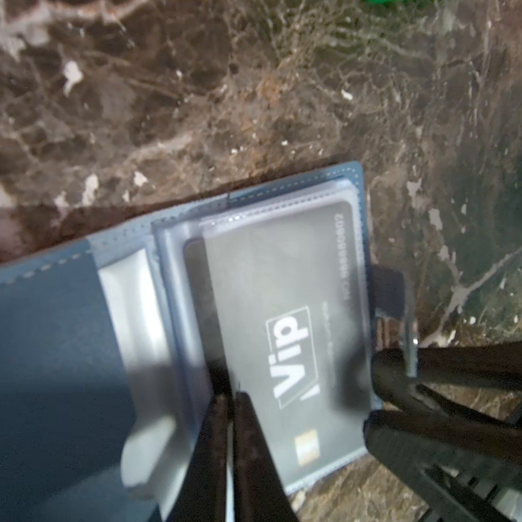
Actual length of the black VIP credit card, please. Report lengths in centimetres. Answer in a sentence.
The estimate for the length of the black VIP credit card is 8.5 cm.

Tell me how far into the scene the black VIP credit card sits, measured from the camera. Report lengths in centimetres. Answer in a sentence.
The distance from the camera to the black VIP credit card is 9.5 cm.

